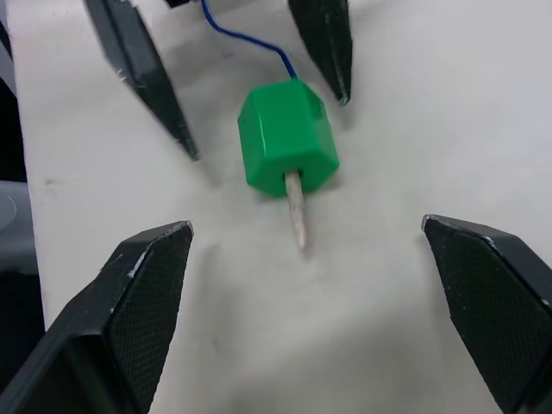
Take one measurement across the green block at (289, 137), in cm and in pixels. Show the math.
Physical size ≈ 3.1 cm
Edges: (242, 149), (330, 128)
Size in pixels = √((330 - 242)² + (149 - 128)²) = 90 px
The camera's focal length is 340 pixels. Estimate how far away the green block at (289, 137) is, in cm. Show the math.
Depth = focal length · physical size / size in pixels = 340 · 3.1 / 90 = 11.7 cm
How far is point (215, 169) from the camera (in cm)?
13.3
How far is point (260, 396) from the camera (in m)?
0.10
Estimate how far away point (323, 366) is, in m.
0.10
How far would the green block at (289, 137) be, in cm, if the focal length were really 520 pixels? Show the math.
Depth = focal length · physical size / size in pixels = 520 · 3.1 / 90 = 17.9 cm
